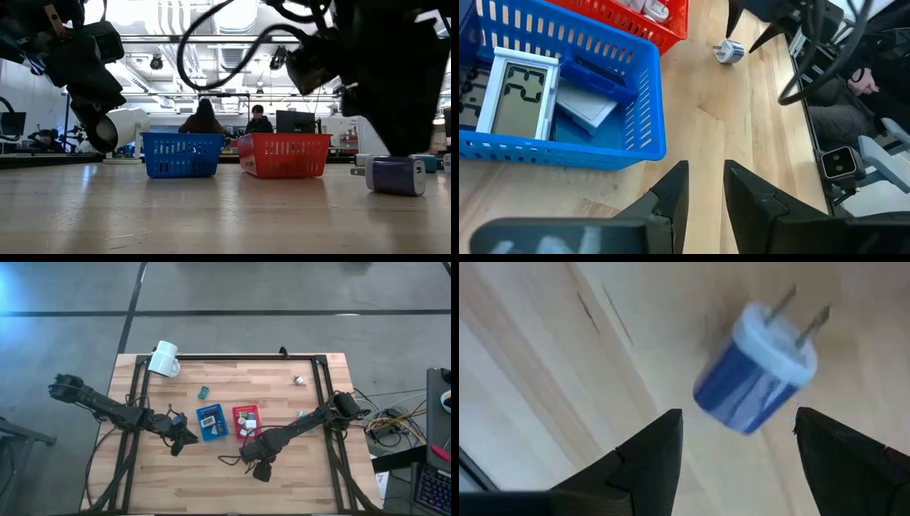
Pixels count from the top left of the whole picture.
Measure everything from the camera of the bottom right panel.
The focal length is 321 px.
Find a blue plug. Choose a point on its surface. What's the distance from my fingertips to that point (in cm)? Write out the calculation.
Where the fingertips would meet: at (748, 428), depth ≈ 10.9 cm
Blue plug: at (756, 370), depth ≈ 9.8 cm
Ahead = object depth - fingertip depth = 9.8 - 10.9 = -1.1 cm
Right of the fingertips ≈ 0.1 cm
Down from the fingertips ≈ -1.9 cm
Total distance = sqrt(ahead^2 + right^2 + down^2) = sqrt((-1.1)^2 + 0.1^2 + (-1.9)^2) = 2.2 cm
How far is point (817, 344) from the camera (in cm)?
12.3
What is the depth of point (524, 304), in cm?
13.9
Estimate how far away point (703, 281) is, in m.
0.119
